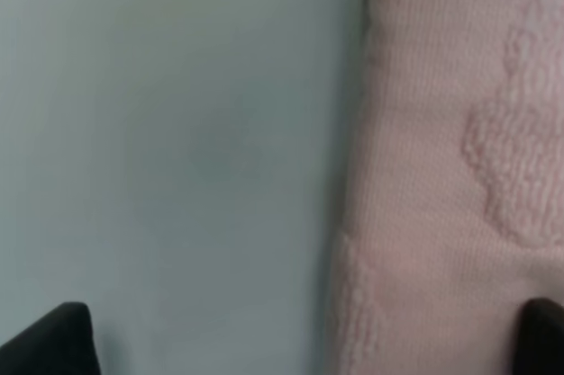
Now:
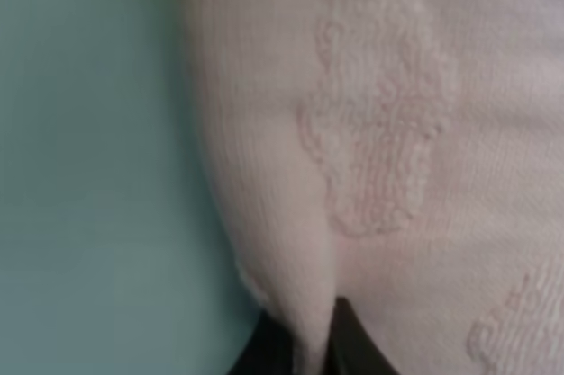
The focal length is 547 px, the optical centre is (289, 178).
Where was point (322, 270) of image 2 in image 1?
[496, 274]
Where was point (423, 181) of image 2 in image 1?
out of view
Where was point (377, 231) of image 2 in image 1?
[556, 242]
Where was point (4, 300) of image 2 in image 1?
[189, 271]
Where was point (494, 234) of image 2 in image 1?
out of view
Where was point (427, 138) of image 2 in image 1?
out of view
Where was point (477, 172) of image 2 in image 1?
out of view
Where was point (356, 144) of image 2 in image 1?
[545, 155]
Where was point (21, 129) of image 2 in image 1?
[222, 120]
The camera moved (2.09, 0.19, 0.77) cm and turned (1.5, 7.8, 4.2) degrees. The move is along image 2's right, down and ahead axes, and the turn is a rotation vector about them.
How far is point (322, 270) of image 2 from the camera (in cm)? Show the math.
Same point in image 1: (496, 274)
Lens distortion: small
Without the rotation = (496, 274) rotated by (-1.5, -7.8, -4.2) degrees = (422, 272)
Disparity in x = 422 − 322 = 100 px
Pixels from centre = 422 − 289 = 133 px
Depth = (focal length × move right − pixels from centre × move ahead) ÷ disparity = (547 × 2.09 − 133 × 0.77) ÷ 100 = (1143.23 − 102.41) ÷ 100 = 1040.82 ÷ 100 = 10.4 cm
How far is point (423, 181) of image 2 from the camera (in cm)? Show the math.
Same point in image 1: out of view, so can't triangulate
Depth by eye ≈ 10.4 cm
